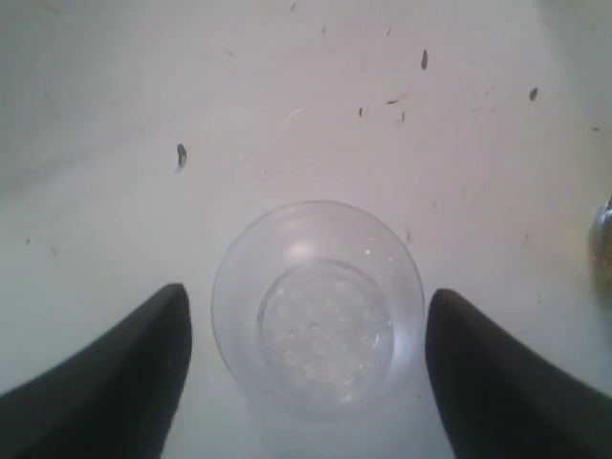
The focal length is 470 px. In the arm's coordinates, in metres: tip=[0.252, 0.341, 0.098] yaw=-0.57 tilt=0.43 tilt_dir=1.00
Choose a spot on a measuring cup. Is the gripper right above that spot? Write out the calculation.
Measuring cup: at (316, 307)
Going straight down, the gripper lands at: (304, 298)
Gap right in the picture ~ 0.006 m
Gap up in the picture ~ -0.003 m
Picture right, in the arm's axes = (cos(yaw), sin(yaw)) = (cos(-0.57), sin(-0.57)) = (0.842, -0.540)
Picture up, in the arm's axes = (-sin(yaw), cos(yaw)) = (0.540, 0.842)
Move = gap right * picture right + gap up * picture up = 0.006 * (0.842, -0.540) + (-0.003) * (0.540, 0.842) = (0.003, -0.006) m
Target = tip + move = (0.252, 0.341) + (0.003, -0.006) = (0.255, 0.335) m
Length of the move = sqrt(0.003**2 + (-0.006)**2) = 0.007 m
Lined up (within 0.02 m)? 0.007 < 0.02, so yes
